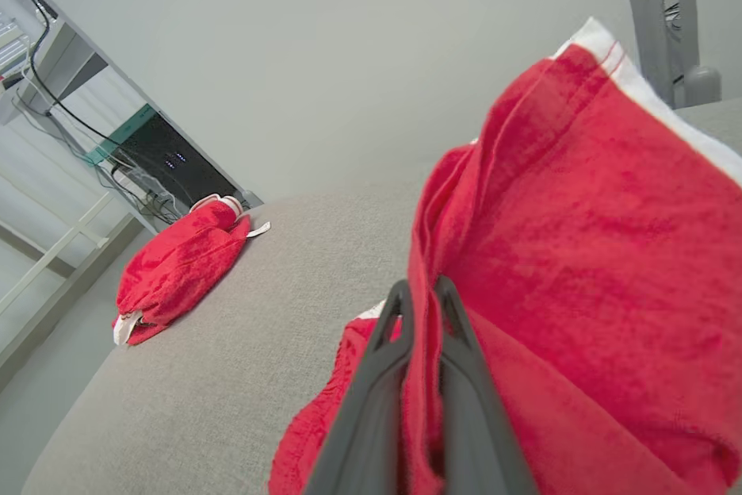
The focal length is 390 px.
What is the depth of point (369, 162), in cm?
81.4
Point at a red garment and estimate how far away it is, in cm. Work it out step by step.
Location: (186, 258)
Opposite edges: (132, 312), (234, 210)
Size in pixels = √((234 - 132)² + (312 - 210)²) = 144 px
Physical size ≈ 16.9 cm
Distance = focal length · physical size / size in pixels = 390 · 16.9 / 144 = 45.8 cm
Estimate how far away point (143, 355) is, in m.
0.428
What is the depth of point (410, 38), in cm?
57.8
